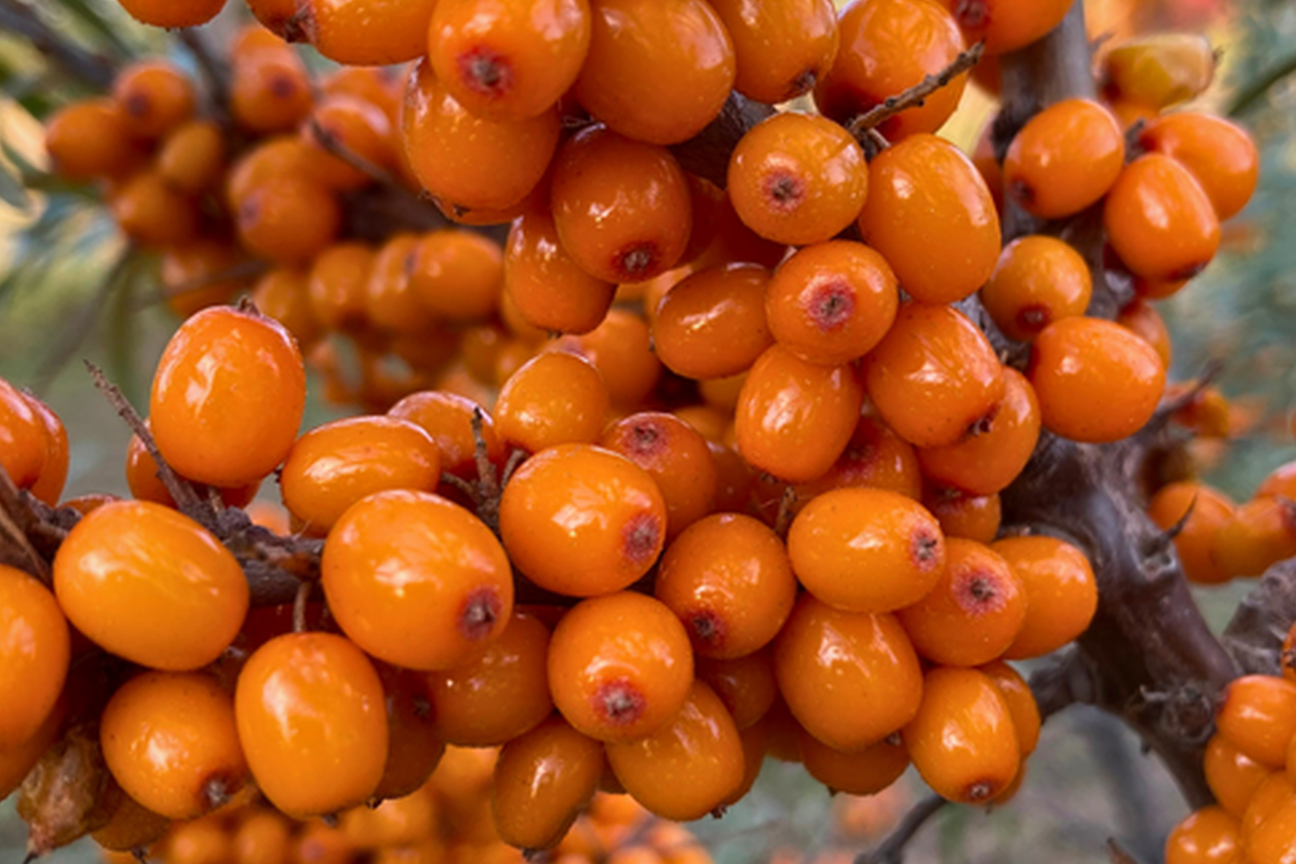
distance camera to the sea buckthorn berry at (151, 586) ... 0.085 m
distance between pixel (1039, 317) and the sea buckthorn berry at (151, 586) ... 0.060 m
estimated depth of pixel (602, 197) ... 0.096 m
